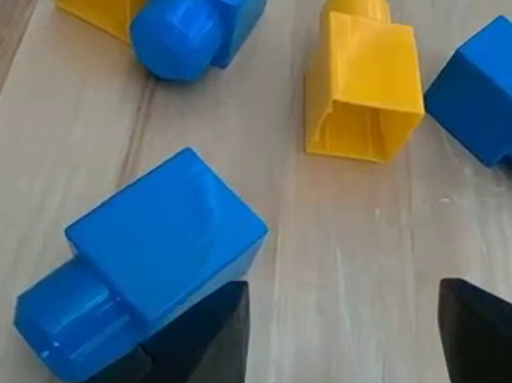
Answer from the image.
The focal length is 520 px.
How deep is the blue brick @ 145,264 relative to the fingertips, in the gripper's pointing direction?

12 millimeters forward.

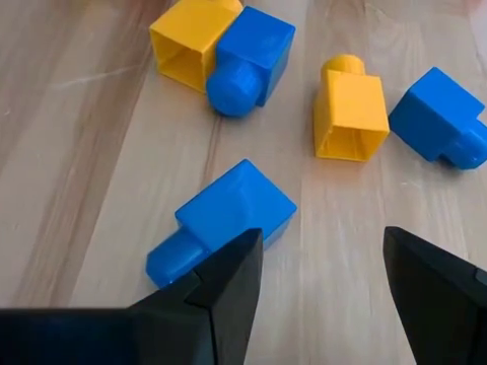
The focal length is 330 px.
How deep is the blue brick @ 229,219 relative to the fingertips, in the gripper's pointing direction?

19 millimeters forward.

